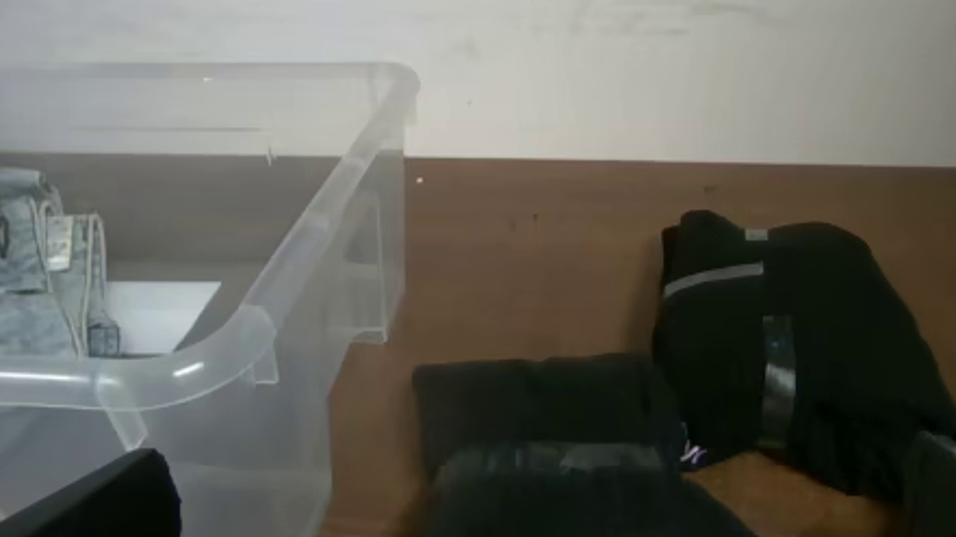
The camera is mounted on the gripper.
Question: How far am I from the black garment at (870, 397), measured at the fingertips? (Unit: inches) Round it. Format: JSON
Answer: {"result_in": 10}

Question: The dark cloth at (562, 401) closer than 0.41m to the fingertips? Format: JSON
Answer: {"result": true}

